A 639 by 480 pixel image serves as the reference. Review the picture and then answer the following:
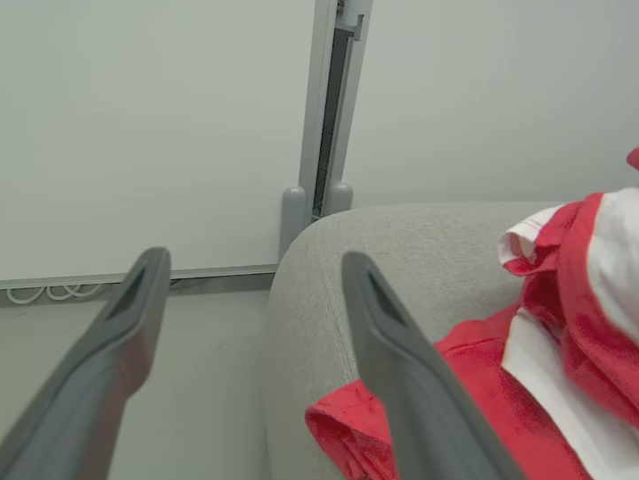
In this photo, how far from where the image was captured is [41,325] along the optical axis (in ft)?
2.333

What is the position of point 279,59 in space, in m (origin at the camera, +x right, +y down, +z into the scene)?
(-0.056, -0.250, 0.599)

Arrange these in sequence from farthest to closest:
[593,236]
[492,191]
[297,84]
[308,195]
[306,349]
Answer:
[492,191] → [308,195] → [297,84] → [306,349] → [593,236]

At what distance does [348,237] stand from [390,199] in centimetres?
38.4

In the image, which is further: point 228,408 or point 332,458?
point 228,408

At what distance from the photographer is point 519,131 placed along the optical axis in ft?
2.519

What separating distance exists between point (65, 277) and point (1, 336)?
14.9cm

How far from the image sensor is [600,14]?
678 mm

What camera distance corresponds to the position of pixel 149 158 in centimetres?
62.7

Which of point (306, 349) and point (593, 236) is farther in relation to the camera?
point (306, 349)

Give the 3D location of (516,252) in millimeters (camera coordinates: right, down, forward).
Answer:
(118, 7, 280)

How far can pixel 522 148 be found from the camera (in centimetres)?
78.9

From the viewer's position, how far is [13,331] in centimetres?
68.9

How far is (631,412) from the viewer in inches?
8.34

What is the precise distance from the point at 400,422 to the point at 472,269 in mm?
315

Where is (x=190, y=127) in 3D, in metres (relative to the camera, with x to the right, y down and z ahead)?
(-0.189, -0.166, 0.617)

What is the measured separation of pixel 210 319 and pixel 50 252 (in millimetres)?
299

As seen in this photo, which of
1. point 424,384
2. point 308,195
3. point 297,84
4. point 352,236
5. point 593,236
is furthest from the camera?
point 308,195

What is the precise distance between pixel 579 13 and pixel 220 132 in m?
0.550

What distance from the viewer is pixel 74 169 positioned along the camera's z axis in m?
0.605

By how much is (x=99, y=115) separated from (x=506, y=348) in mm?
567

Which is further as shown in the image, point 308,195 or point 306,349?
point 308,195

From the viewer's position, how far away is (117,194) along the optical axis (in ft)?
2.120
